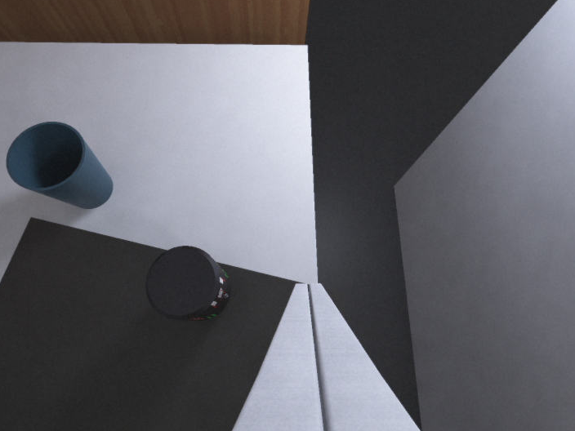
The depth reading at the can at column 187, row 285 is 35.5 cm.
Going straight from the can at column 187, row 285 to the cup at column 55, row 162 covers 26.2 cm.
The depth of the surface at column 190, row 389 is 42.7 cm.
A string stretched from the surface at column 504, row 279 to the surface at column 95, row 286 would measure 66.8 cm.
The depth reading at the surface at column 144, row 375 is 42.9 cm.
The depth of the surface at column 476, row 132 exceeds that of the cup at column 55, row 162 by 27.7 cm.
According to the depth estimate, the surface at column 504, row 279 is 65.0 cm from the camera.
